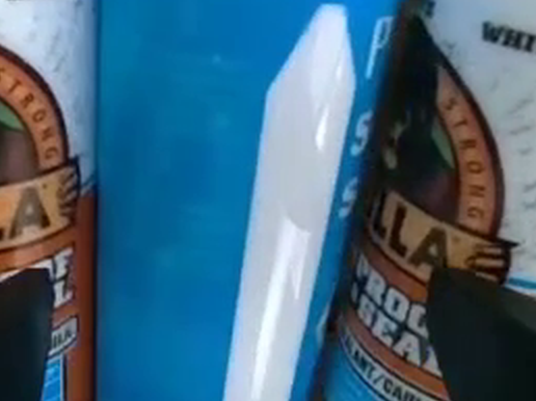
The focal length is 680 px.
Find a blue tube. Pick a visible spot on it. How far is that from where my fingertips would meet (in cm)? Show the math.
Where the fingertips would meet: pixel (253, 292), depth ~ 10.9 cm
Blue tube: pixel (242, 219), depth ~ 10.4 cm
Forward = object depth - fingertip depth = 10.4 - 10.9 = -0.5 cm
Right of the fingertips ~ -0.2 cm
Down from the fingertips ~ -1.2 cm
Straight-line distance = sqrt(forward**2 + right**2 + down**2) = sqrt((-0.5)**2 + (-0.2)**2 + (-1.2)**2) = 1.3 cm
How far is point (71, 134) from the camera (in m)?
0.109
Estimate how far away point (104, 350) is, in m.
0.131
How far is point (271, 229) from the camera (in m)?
0.105
